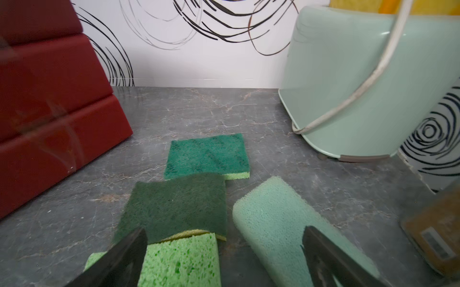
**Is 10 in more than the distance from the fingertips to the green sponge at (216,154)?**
Yes.

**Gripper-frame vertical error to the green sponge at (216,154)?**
1.3 in down.

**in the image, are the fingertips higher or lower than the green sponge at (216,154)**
Lower.

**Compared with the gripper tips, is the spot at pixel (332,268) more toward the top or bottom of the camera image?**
Bottom.

